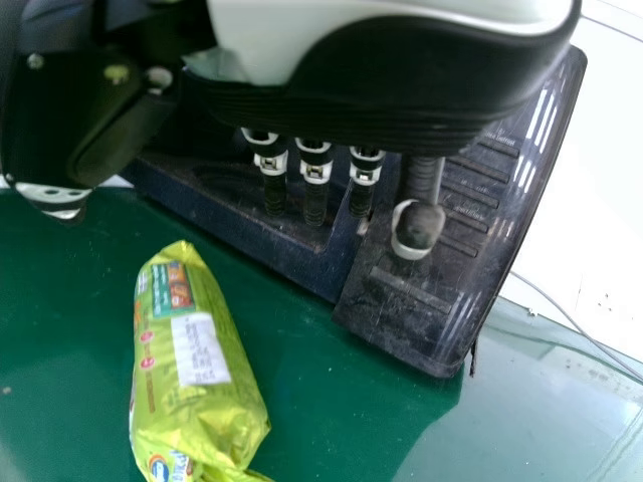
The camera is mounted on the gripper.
Q: Compute the depth of the point at (x=542, y=102) in camera coordinates.
A: 218 mm
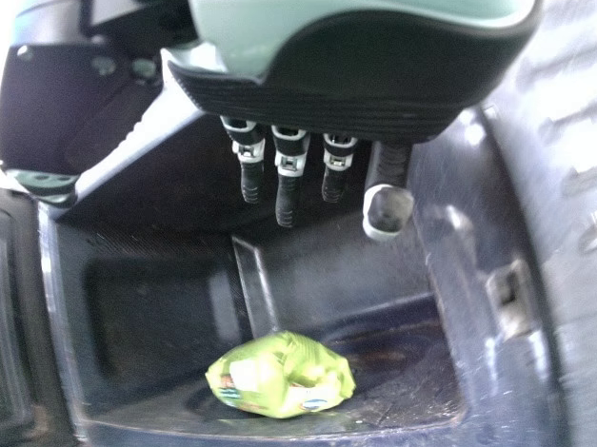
Q: Compute the depth of the point at (x=438, y=213) in camera coordinates.
A: 128 mm
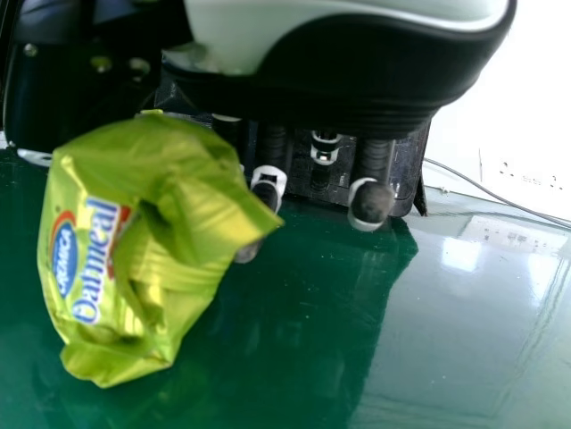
Q: Compute the depth of the point at (x=525, y=52) in camera coordinates.
A: 525 mm
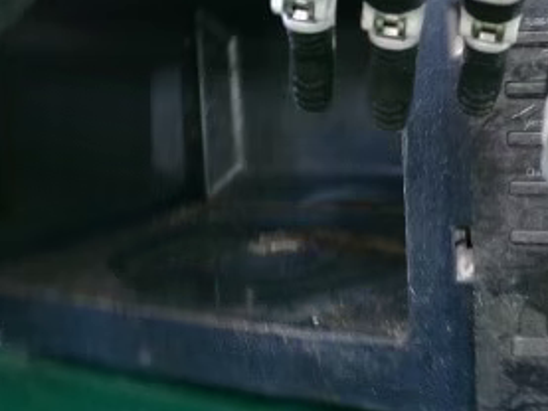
Q: Compute the depth of the point at (x=412, y=354) in camera coordinates.
A: 310 mm
